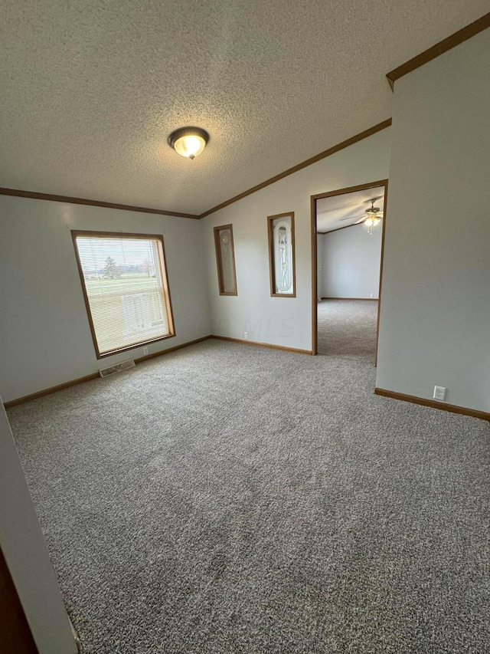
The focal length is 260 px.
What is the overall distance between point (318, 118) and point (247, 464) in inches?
123

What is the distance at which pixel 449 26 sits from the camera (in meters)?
1.70

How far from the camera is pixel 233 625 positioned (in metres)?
1.02

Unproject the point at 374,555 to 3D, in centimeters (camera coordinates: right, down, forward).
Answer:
(62, 109, 124)

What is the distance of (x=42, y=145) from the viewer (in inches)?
85.9

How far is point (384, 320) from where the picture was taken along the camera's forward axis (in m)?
2.48

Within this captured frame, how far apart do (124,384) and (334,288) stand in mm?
7596

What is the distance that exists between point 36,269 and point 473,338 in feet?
14.4

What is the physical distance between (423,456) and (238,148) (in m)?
3.27

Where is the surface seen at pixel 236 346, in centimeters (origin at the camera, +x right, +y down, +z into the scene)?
(-16, 34, 461)

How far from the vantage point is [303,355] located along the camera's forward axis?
389 cm

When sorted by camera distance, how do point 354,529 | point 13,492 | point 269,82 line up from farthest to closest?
point 269,82, point 354,529, point 13,492

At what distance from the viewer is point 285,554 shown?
1.26m

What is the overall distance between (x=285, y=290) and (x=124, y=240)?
2.52 m

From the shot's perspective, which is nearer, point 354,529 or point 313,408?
point 354,529

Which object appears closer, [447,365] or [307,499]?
[307,499]

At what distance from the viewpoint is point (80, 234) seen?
3.31m

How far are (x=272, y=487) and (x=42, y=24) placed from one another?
2.89m

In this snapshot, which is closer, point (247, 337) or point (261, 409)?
point (261, 409)

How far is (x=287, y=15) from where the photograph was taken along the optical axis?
60.5 inches

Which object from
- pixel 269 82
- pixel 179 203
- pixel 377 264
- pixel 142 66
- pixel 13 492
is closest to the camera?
pixel 13 492

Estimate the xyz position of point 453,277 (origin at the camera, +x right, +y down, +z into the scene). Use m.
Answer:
(1.68, -0.40, 2.07)

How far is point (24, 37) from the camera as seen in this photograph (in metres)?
1.38
